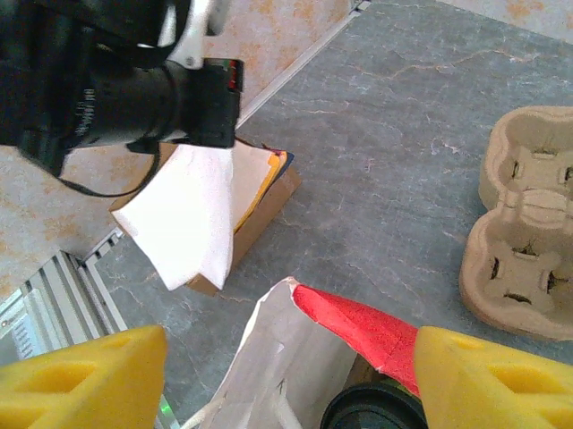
1. Where is the brown pulp cup carrier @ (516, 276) left-right relative to the gripper fingers, and how far? (in centimetres)
Right by 21.5 cm.
2. Where is the shallow cardboard box @ (283, 188) left-right relative to the gripper fingers, and how far? (in centimetres)
Left by 1.0 cm.
3. Give the along-axis distance from the fingertip plane to the brown pulp cup carrier. (in centimetres)
20.2 cm.
4. For this image, determine the depth of the shallow cardboard box @ (283, 188). (in centimetres)
47.2 cm.
